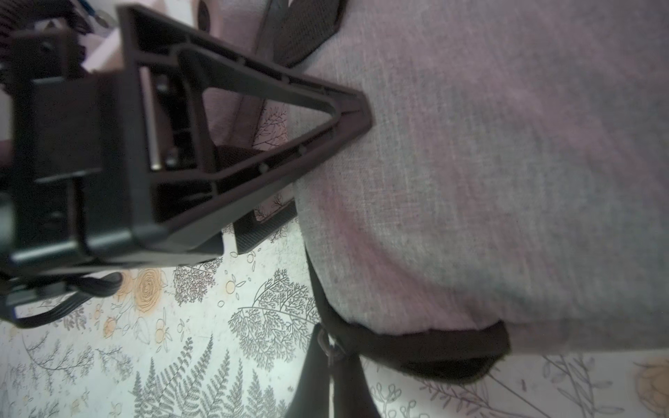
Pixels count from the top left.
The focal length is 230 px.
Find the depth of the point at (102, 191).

0.068 m.

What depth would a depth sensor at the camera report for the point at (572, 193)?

0.078 m.

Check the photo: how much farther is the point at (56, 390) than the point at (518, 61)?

0.145 m.

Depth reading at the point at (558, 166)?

0.080 m.

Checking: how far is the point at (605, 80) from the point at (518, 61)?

0.027 m.

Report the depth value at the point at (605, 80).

0.081 m.

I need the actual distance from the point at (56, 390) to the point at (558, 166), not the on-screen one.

0.427 m.

